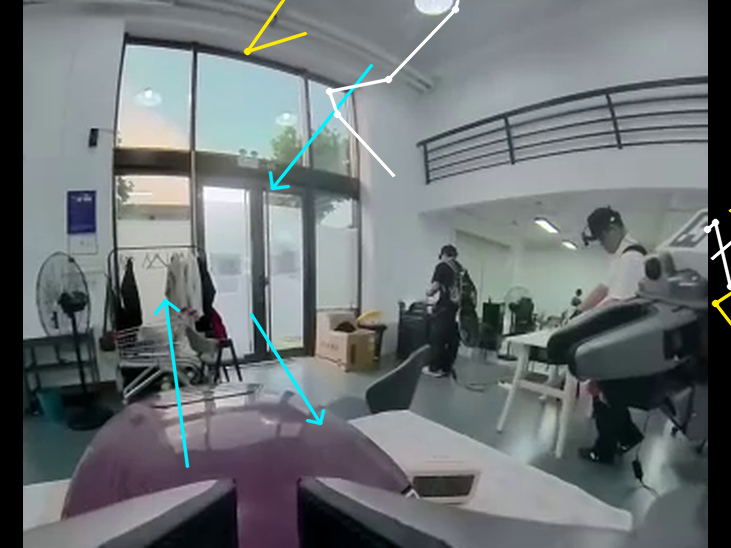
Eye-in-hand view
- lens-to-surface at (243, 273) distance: 3.47 meters
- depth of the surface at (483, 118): 4.70 meters
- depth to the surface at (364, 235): 4.82 meters
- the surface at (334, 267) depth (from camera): 4.52 meters
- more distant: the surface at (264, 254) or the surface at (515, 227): the surface at (515, 227)
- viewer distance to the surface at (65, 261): 1.77 meters
